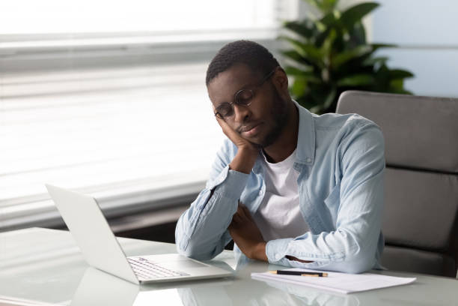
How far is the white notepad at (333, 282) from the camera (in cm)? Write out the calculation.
Opposite edges: (251, 273), (411, 283)
Physical size ≈ 36.0 cm
Size in the image = √((411 - 251)² + (283 - 273)²) = 160 px
Focal length ≈ 1360 px
Distance = focal length × physical size / size in the image = 1360 × 36.0 / 160 = 306.0 cm
